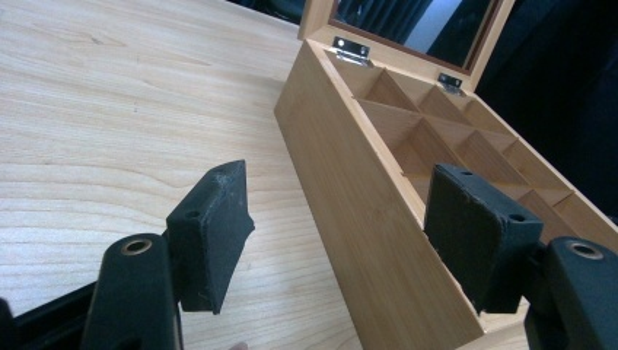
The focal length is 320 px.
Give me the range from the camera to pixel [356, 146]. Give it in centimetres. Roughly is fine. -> about 19 centimetres
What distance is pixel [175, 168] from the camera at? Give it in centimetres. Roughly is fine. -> about 20 centimetres
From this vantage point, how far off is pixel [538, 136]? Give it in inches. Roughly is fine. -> about 49 inches
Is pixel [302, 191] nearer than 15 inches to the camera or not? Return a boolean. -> true
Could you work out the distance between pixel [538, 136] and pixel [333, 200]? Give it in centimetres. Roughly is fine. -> about 138 centimetres
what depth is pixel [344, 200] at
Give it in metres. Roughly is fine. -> about 0.19 metres
